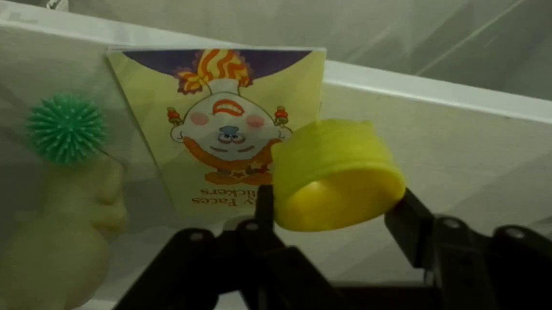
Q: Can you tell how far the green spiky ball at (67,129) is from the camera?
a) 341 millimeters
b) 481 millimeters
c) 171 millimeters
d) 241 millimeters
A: c)
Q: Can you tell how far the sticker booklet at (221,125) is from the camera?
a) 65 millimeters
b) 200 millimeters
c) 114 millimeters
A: b)
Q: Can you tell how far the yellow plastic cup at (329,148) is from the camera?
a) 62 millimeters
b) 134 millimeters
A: b)
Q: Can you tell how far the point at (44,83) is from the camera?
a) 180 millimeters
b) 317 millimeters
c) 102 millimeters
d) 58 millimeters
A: a)
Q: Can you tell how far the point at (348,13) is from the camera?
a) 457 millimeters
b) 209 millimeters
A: a)
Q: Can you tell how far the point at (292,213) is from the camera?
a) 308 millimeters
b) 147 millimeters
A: b)
